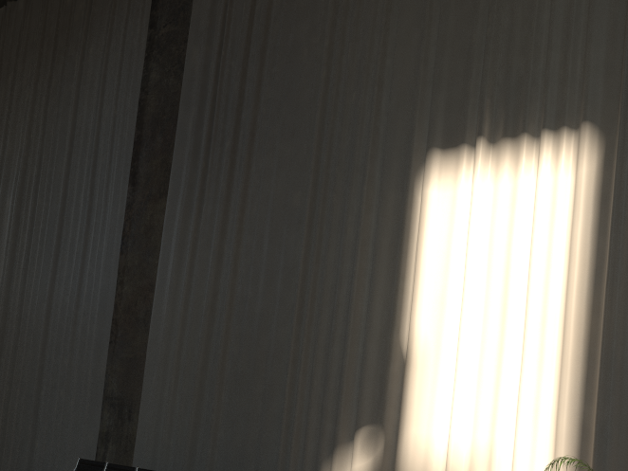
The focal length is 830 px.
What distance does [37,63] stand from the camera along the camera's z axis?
14609mm

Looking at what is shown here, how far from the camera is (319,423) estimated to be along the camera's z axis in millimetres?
8881

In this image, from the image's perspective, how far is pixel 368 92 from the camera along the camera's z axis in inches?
380

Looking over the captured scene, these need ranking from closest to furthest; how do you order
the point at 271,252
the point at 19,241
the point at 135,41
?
the point at 271,252 → the point at 135,41 → the point at 19,241

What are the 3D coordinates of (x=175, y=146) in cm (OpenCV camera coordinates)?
(-188, -119, 1165)

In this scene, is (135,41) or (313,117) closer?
(313,117)

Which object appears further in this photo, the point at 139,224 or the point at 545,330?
the point at 139,224

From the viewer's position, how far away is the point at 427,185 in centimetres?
872

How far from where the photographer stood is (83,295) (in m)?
12.2

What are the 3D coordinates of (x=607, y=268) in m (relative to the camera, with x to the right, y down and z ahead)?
(2.49, 0.29, 7.23)

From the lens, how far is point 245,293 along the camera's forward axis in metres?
10.1

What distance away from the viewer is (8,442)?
12.6 meters

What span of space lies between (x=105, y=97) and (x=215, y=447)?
605cm

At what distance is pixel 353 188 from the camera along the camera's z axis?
9.38 metres

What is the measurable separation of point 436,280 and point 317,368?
168 centimetres

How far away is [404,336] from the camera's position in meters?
8.51

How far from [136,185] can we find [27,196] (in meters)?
2.70

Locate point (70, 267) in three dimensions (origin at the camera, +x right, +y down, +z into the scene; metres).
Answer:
(-3.71, 0.48, 12.67)

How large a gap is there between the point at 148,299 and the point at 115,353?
3.18ft

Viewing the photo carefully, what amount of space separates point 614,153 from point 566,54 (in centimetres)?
112

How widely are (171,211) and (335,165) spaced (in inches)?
111

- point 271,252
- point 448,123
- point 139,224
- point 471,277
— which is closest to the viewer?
point 471,277

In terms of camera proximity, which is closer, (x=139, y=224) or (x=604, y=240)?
(x=604, y=240)
